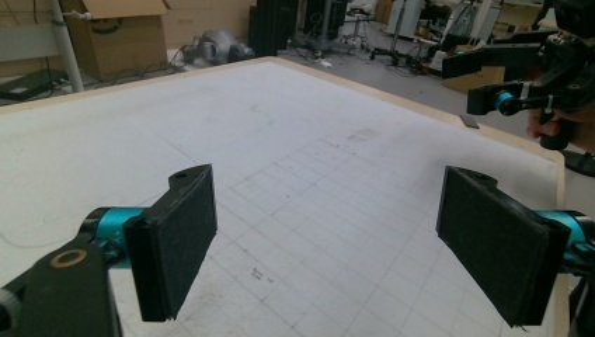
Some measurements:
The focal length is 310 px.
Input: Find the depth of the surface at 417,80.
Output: 306.5cm
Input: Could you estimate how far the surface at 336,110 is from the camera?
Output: 44.4cm
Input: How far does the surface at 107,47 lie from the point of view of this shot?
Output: 203.1cm
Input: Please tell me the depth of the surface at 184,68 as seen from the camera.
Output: 246.0cm
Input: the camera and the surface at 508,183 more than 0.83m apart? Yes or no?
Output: no
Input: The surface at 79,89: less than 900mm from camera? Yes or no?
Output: no
